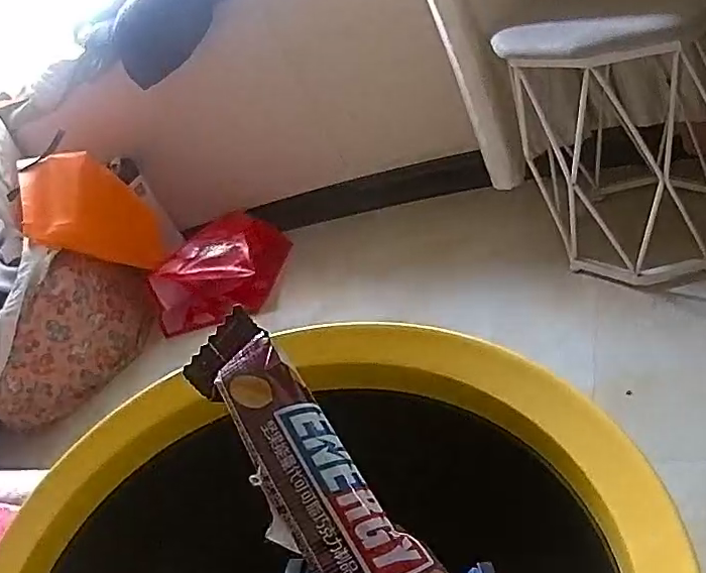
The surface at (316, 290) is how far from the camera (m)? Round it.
1.4

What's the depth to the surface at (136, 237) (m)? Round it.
1.6

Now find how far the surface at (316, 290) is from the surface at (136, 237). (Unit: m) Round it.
0.5

